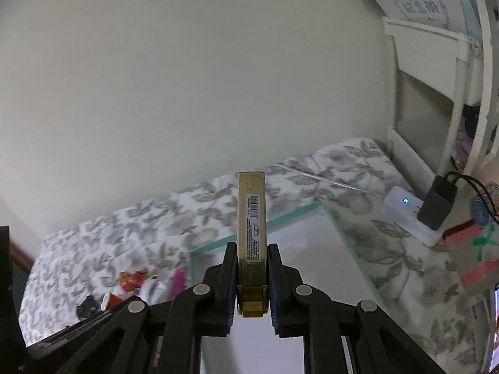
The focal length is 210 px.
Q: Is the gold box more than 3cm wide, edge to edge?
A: nope
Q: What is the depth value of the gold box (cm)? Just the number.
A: 11.1
